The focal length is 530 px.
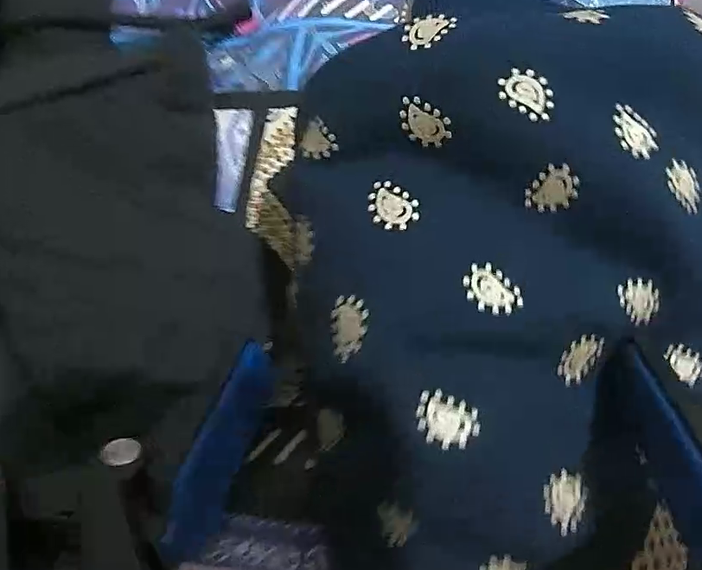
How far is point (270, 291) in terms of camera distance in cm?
17.4

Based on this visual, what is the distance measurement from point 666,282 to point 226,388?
3.67 inches

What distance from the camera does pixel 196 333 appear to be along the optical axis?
15.2cm

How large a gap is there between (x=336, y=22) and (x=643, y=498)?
193mm

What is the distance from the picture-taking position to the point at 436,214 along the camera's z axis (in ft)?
0.340

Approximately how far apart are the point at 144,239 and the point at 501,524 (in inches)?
4.93

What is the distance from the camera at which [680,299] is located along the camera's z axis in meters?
0.101

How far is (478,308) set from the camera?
0.099 m

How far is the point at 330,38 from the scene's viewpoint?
0.192 metres

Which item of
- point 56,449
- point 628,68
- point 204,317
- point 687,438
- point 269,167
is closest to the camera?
point 687,438

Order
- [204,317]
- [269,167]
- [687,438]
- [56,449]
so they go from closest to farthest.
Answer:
[687,438] → [56,449] → [204,317] → [269,167]

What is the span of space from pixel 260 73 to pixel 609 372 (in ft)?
0.549

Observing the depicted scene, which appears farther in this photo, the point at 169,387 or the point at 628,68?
the point at 169,387

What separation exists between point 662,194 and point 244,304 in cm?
12.3

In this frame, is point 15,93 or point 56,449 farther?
point 15,93

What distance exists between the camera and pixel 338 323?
0.107 m

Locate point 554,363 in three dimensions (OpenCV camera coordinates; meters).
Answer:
(0.040, 0.017, 0.100)

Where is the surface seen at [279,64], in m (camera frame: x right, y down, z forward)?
(-0.030, -0.085, 0.196)

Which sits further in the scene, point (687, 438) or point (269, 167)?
point (269, 167)

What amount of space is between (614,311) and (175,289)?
119 mm

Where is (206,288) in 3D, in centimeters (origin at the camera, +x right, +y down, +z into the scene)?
(-4.5, 0.2, 16.0)

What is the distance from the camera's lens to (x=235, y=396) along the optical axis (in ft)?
0.329

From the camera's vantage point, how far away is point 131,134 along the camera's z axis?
0.171 metres
